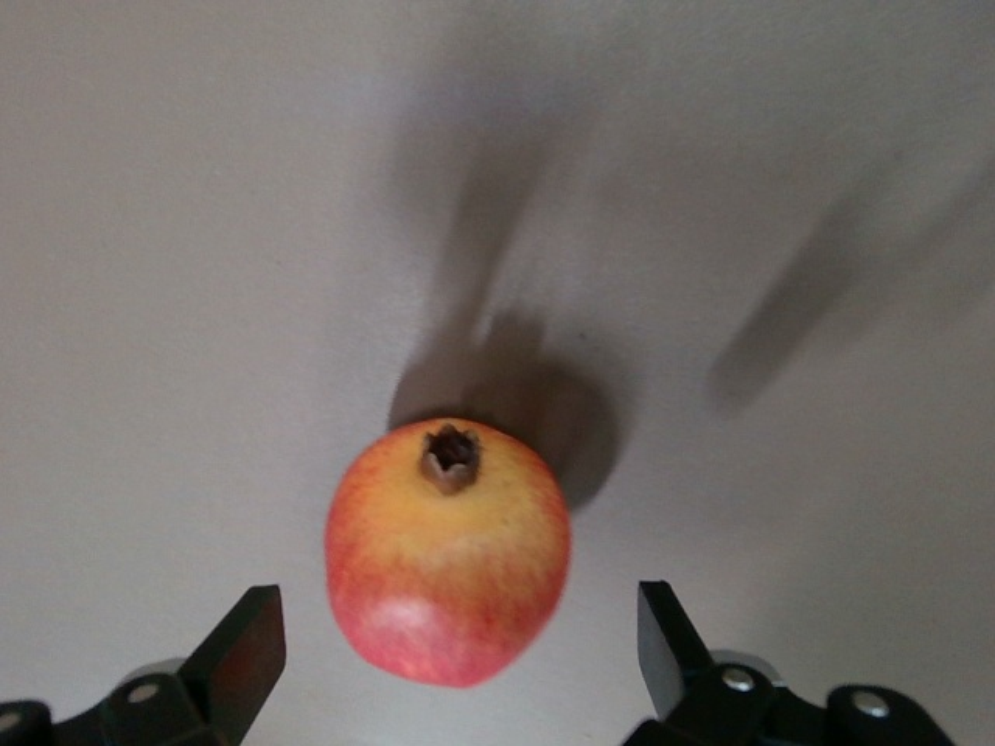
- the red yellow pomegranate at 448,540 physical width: 6.7cm
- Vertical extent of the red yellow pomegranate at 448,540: 7.6cm
